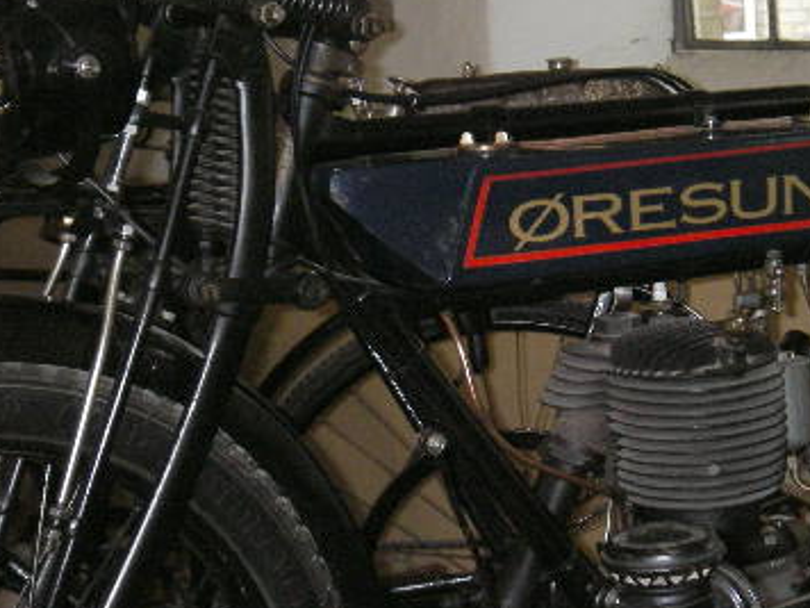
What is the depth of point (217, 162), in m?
1.70
